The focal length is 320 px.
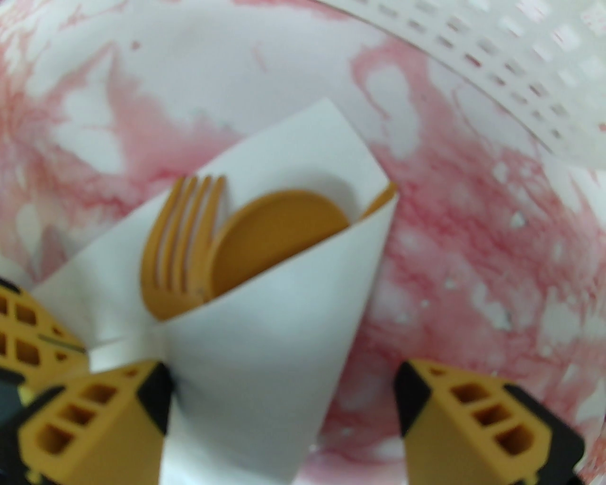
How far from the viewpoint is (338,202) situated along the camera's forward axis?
0.096 meters

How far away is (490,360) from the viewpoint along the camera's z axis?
0.299 feet

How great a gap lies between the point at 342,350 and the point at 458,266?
49 millimetres

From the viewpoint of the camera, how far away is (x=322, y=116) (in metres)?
0.100

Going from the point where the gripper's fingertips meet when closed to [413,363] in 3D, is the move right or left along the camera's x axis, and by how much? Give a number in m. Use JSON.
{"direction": "right", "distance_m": 0.037}

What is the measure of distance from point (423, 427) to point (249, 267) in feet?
0.228

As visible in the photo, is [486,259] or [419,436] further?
[486,259]

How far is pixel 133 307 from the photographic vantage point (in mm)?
97

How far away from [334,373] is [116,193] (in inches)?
3.75

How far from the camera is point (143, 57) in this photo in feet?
0.345

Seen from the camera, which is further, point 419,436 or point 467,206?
point 467,206

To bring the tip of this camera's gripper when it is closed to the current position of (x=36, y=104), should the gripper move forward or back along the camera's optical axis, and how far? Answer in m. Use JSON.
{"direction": "forward", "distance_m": 0.018}

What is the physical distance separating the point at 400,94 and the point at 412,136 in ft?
0.054

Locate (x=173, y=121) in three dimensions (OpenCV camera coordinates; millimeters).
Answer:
(-39, -38, 102)

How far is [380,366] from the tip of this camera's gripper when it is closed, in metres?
0.030

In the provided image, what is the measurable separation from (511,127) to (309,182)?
0.289ft

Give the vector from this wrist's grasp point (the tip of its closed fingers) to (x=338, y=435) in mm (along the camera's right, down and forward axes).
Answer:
(17, 24, 3)

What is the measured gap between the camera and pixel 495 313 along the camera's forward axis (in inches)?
3.64

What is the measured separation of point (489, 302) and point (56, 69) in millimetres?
218

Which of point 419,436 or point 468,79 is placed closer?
point 419,436

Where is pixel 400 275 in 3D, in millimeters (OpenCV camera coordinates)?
(37, 15, 95)

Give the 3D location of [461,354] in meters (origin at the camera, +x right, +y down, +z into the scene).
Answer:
(0.063, 0.045, 0.092)

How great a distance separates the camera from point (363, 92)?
10.0 cm

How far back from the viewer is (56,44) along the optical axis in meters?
0.110

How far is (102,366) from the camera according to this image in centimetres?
9.5
